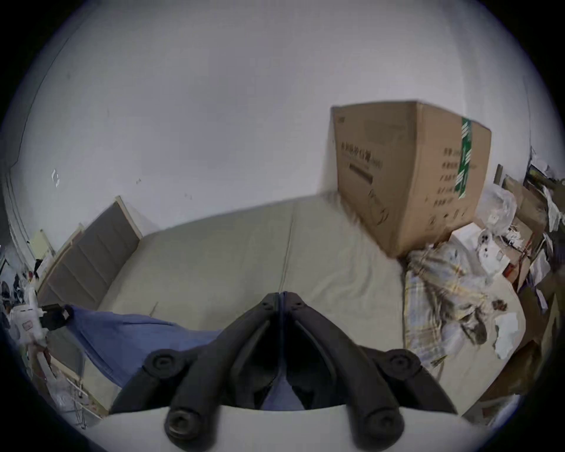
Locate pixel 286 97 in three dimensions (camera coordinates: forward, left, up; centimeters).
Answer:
(68.4, -2.2, 65.1)

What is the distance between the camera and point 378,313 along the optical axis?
1.198 feet

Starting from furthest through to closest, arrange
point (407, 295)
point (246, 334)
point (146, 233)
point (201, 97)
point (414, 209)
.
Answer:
point (146, 233) → point (201, 97) → point (414, 209) → point (407, 295) → point (246, 334)

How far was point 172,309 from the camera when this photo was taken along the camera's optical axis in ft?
1.531

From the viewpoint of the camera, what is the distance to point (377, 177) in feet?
1.690

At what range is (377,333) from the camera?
1.058ft

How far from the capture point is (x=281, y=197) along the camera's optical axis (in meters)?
1.001

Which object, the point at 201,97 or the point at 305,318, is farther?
the point at 201,97

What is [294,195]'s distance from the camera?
1004 mm

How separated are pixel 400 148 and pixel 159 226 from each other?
1.425 meters

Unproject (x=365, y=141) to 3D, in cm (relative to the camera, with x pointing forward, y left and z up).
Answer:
(53.5, -31.7, 32.4)

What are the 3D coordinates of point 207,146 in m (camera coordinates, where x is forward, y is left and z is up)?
(0.791, 0.407, 0.434)

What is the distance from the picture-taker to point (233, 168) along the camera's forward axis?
87.8cm

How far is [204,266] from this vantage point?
62.6cm

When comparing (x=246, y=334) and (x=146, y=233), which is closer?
(x=246, y=334)

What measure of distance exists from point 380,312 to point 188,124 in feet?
3.771

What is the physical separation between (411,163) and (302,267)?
1.507 feet

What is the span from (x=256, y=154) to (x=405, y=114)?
0.730m

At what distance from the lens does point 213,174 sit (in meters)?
0.880

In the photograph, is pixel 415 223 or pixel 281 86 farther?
pixel 281 86

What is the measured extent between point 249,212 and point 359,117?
0.726 m

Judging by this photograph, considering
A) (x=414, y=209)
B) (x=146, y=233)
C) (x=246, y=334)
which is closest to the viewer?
(x=246, y=334)

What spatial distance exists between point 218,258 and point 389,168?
71.3 centimetres
